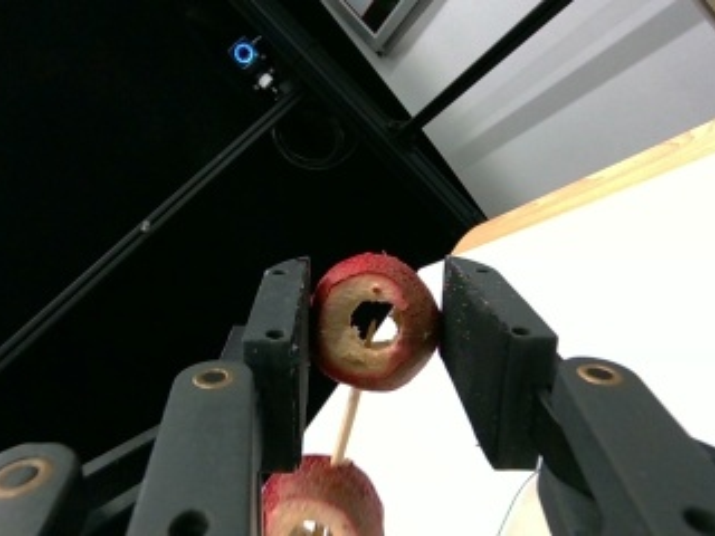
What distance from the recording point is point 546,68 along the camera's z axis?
61.22 inches

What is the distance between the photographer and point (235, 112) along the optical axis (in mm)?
1480

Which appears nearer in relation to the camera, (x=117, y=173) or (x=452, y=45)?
(x=117, y=173)

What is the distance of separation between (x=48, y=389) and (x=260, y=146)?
895mm

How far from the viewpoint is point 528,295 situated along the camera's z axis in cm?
38.1

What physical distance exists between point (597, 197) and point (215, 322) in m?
1.106

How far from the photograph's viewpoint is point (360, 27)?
5.615 feet

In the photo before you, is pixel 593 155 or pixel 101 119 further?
pixel 593 155

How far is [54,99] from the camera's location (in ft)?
4.001

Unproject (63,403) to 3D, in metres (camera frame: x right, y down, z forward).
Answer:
(-0.696, 0.321, 1.115)

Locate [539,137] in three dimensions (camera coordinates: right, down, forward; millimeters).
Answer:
(629, -453, 1705)

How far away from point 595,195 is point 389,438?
0.291 meters

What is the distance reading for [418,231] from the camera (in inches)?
69.84

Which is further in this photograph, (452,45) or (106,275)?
(452,45)

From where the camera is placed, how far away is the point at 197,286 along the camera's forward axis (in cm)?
133.7

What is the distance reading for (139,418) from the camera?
47.07 inches

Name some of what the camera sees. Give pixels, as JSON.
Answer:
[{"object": "cored slice", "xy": [376, 322]}]

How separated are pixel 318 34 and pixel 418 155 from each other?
20.11 inches
